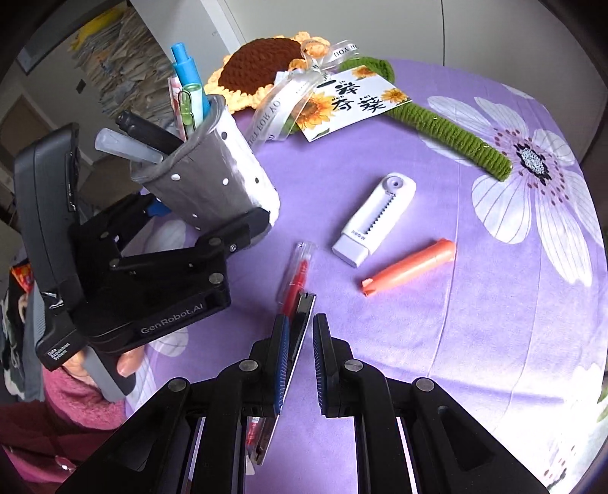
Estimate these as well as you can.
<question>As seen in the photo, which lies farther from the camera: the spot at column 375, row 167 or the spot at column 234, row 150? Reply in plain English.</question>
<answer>The spot at column 375, row 167 is further away.</answer>
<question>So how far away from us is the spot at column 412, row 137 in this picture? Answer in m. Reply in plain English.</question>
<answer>Close to 0.18 meters.</answer>
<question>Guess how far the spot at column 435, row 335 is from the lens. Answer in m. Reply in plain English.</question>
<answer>Depth: 0.12 meters.</answer>
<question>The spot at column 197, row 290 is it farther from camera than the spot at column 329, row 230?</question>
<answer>nope</answer>
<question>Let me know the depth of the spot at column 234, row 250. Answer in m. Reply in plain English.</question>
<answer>Depth: 0.13 meters.</answer>
